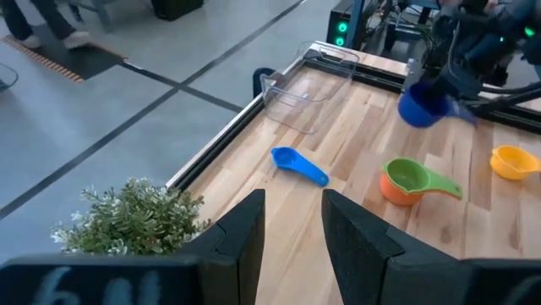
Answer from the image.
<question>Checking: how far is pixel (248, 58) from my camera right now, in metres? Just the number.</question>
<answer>2.58</answer>
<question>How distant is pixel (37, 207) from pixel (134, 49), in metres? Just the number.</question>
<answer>1.78</answer>
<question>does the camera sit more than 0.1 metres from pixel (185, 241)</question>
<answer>yes</answer>
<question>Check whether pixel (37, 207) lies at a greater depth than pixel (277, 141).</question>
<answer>yes</answer>
